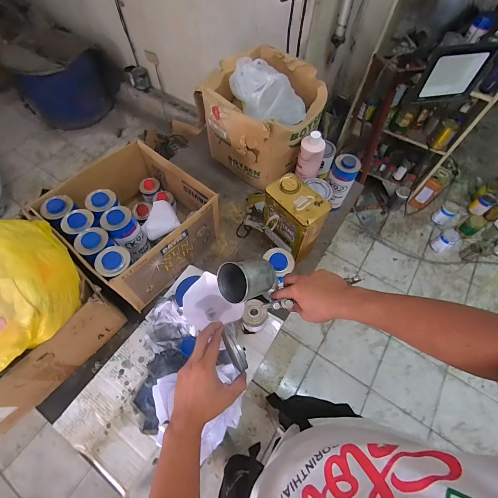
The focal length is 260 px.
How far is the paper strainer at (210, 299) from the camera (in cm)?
56.3
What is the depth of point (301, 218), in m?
0.747
